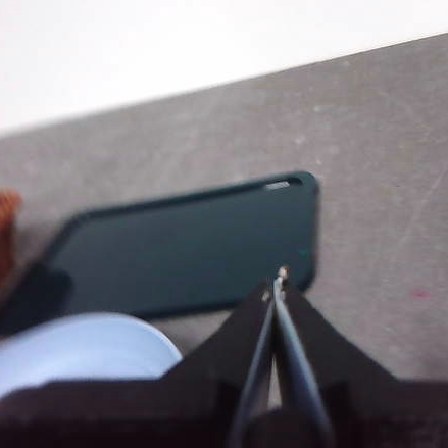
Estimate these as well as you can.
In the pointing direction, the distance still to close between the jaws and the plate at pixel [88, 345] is 6.1 inches.
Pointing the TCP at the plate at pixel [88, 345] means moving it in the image down.
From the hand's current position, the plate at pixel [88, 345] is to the left.
